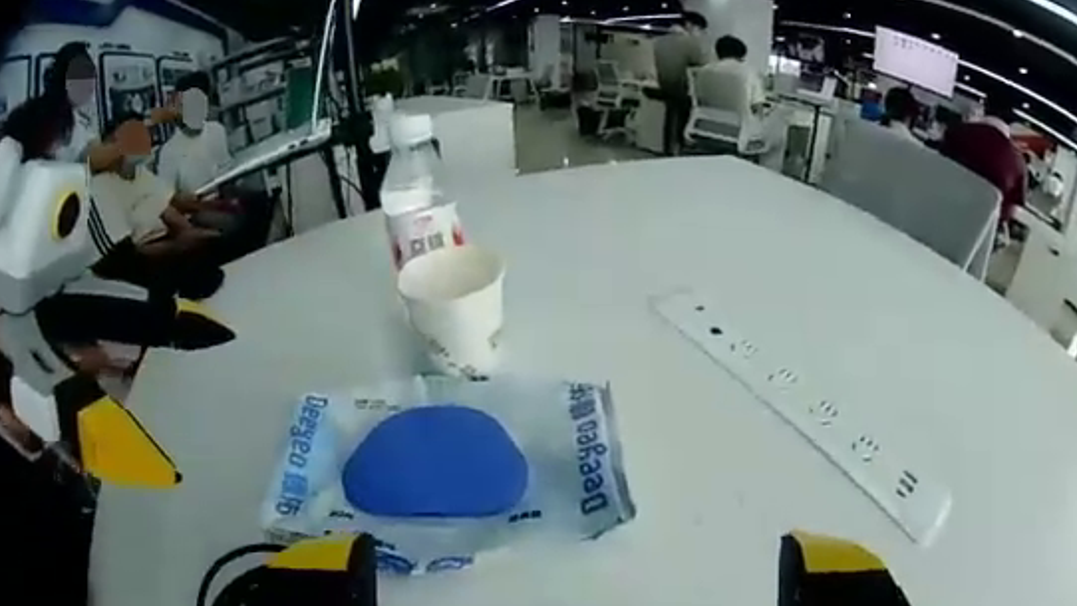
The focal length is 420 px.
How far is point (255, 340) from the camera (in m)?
0.351
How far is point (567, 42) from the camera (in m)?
4.648
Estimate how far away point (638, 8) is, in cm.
419.4
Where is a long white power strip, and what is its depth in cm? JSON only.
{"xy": [915, 499], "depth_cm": 20.4}
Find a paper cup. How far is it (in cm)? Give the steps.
Location: (450, 287)
Edge pixels: (406, 311), (501, 311)
Size in the image = 501 - 406 = 95 px
True size ≈ 6.1 cm
Depth = focal length · true size / size in the image = 420 · 6.1 / 95 = 27.0 cm
